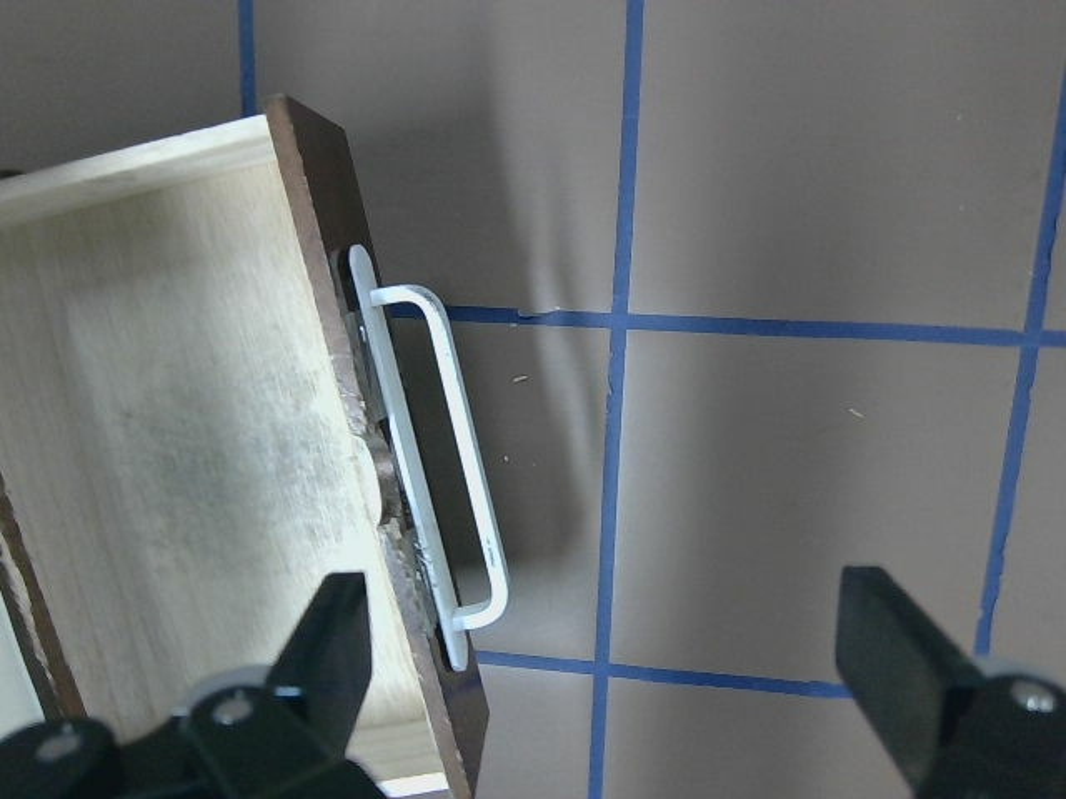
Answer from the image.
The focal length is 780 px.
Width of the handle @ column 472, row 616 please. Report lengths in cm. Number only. 3.6
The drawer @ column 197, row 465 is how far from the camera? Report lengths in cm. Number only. 39.8
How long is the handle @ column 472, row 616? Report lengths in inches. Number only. 6.4
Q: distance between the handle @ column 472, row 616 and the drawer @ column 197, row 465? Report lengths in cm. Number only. 16.2
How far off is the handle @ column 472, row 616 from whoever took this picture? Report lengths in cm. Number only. 36.5
